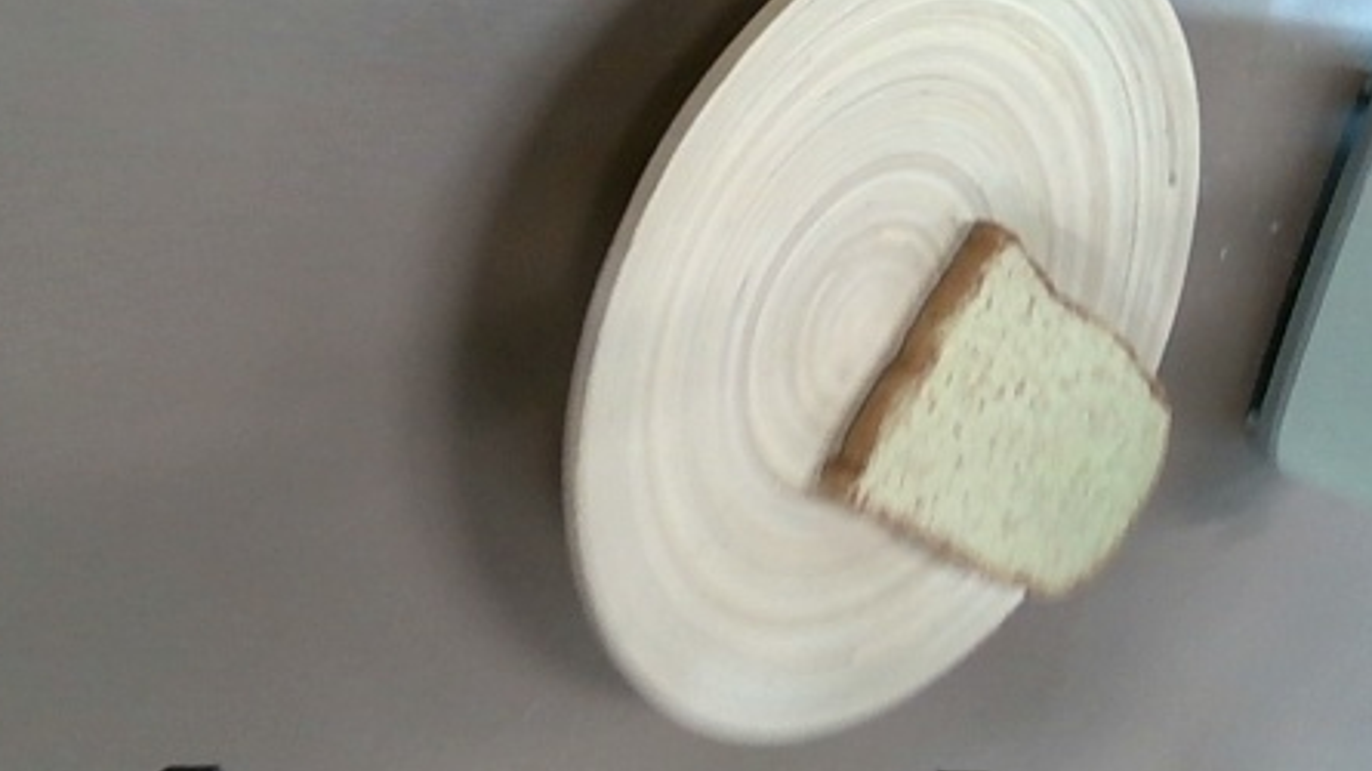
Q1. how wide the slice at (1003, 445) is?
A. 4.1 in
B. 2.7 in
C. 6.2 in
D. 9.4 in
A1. A. 4.1 in

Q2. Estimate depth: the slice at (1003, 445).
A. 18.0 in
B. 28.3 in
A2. A. 18.0 in

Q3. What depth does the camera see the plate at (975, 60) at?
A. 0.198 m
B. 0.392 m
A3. B. 0.392 m

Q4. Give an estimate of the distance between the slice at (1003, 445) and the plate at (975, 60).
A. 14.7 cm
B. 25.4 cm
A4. A. 14.7 cm

